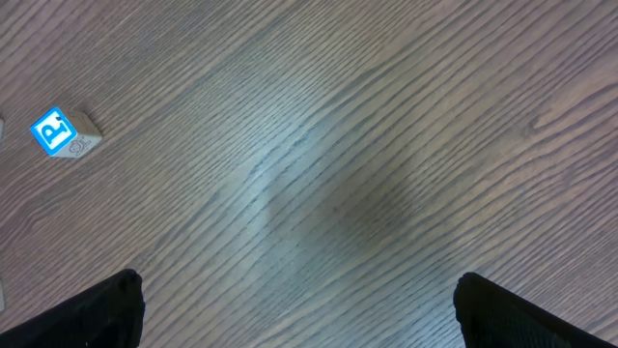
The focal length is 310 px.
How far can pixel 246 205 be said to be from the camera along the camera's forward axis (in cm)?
27.2

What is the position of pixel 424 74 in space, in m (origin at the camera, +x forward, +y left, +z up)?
(0.261, -0.099, 0.082)

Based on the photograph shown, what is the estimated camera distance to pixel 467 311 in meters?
0.089

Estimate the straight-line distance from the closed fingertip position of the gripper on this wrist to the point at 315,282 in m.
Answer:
0.185

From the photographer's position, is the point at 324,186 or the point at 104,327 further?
the point at 324,186

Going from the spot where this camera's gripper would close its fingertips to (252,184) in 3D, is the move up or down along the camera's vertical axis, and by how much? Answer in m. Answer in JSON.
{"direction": "up", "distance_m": 0.025}

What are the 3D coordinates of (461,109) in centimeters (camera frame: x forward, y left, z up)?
(26.0, -12.9, 5.3)

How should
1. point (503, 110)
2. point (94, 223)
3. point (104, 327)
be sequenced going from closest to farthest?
point (104, 327)
point (503, 110)
point (94, 223)

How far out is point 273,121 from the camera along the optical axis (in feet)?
0.882

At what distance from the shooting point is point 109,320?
0.078 m

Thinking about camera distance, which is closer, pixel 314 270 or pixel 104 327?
pixel 104 327

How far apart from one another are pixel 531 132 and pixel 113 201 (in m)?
0.364

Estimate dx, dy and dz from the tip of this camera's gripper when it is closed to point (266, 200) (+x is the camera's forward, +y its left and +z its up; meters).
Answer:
(0.176, 0.034, 0.011)

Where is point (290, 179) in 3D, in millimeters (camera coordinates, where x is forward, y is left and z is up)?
(269, 14, -6)

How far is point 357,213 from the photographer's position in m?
0.266

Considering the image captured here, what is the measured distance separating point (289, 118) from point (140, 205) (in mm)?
153

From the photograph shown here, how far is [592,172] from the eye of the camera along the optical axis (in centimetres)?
25.5

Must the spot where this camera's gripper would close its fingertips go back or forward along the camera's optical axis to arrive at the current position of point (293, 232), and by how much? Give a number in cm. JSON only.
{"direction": "forward", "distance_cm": 17.5}

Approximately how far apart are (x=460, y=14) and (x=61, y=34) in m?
0.348

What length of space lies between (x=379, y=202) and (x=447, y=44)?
0.469ft

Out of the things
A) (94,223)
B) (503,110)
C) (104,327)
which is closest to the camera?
(104,327)

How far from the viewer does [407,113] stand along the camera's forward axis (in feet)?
0.861

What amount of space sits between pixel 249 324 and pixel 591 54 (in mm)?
364

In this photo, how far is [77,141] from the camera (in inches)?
10.06

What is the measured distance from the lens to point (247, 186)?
27.1 cm

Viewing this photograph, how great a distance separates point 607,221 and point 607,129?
7.6cm

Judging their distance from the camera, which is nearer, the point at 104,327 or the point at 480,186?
the point at 104,327
